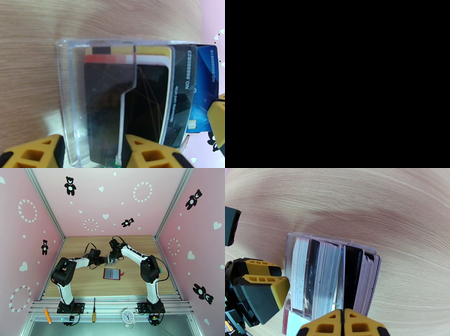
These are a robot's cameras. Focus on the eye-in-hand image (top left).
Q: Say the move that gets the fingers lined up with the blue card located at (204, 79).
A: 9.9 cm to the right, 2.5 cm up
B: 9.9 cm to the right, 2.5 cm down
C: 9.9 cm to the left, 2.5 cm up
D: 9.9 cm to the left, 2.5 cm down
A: A
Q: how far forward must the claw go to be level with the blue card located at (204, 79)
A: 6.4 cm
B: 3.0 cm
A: B
